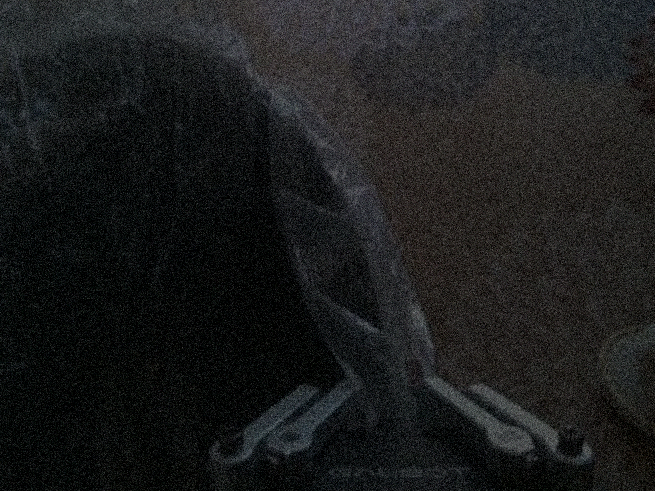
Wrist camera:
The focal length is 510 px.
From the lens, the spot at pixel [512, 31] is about 96.4 cm away.
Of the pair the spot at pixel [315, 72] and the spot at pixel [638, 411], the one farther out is the spot at pixel [315, 72].
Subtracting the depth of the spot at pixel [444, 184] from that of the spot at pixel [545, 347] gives -18.1 cm.
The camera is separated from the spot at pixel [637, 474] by 48.6 cm.
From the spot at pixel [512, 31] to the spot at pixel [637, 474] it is 68.4 cm.
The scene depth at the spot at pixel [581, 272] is 62.7 cm.
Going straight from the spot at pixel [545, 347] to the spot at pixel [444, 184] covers 25.3 cm.
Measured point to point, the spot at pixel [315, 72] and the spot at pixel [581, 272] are 58.6 cm apart.
